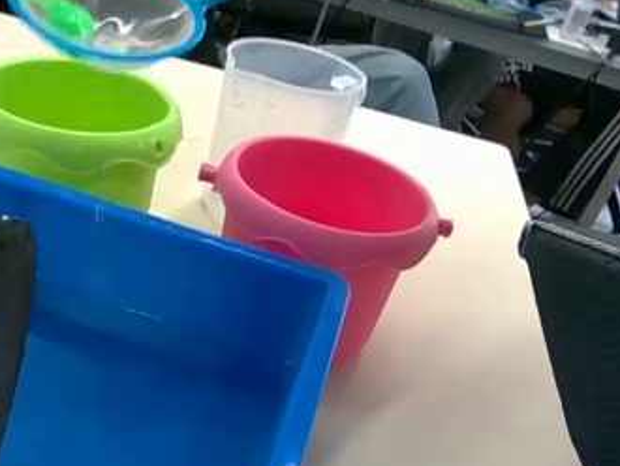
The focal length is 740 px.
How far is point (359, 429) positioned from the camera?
1.140ft

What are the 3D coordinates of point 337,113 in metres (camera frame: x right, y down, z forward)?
(0.014, -0.065, 0.414)

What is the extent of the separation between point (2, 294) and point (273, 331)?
239 millimetres

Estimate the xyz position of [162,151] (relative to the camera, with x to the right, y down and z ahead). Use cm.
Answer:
(-7.2, -3.9, 35.7)

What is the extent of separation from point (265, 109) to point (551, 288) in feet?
1.09

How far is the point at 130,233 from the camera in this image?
313mm

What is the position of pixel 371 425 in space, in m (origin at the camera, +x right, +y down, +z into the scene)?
(0.029, 0.092, 0.353)

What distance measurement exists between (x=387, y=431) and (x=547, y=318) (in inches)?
10.59

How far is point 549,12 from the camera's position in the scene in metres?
1.30

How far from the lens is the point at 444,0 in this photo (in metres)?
1.21

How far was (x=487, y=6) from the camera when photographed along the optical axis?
123.7 cm

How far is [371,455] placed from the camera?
1.098ft

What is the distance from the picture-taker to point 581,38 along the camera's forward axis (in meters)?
1.23

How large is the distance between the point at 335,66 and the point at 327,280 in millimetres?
174

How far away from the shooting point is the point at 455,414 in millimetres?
376

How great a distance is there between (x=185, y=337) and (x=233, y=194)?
68mm

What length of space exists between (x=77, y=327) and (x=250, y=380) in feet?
0.28

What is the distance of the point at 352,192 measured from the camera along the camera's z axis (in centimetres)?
39.8
